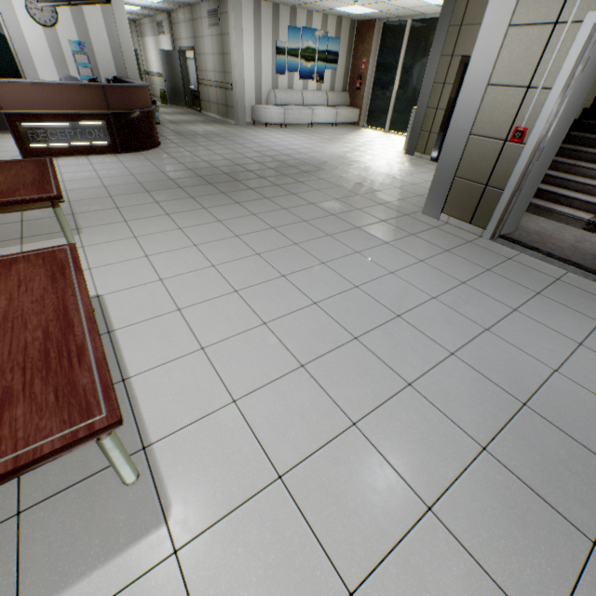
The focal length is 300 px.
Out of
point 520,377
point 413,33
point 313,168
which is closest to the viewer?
point 520,377

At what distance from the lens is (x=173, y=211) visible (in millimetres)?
3984

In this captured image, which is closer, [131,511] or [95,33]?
[131,511]

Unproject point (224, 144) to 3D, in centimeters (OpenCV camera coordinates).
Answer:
(-189, -396, 771)

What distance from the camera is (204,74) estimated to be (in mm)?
11492

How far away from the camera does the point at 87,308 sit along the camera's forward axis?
1540 mm

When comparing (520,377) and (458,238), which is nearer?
(520,377)

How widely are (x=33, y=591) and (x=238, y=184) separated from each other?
5013 millimetres

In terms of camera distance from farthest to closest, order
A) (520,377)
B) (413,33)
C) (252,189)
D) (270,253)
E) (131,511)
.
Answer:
1. (413,33)
2. (252,189)
3. (270,253)
4. (520,377)
5. (131,511)

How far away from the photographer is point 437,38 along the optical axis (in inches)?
264

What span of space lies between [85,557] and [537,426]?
2344 mm

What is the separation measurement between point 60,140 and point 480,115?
22.8 ft

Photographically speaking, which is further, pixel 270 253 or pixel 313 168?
pixel 313 168

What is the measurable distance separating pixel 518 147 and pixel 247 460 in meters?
4.14

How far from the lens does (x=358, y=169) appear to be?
6.46m

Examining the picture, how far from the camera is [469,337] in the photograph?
92.4 inches

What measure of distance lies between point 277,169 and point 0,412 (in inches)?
233

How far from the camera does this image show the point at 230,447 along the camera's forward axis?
1549 mm

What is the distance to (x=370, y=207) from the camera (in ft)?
15.1

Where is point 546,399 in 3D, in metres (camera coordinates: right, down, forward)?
(1.59, 0.65, 1.91)

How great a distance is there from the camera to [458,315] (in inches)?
101

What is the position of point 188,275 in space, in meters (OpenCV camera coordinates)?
(-1.03, -0.21, 2.80)

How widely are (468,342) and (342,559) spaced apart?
1733mm
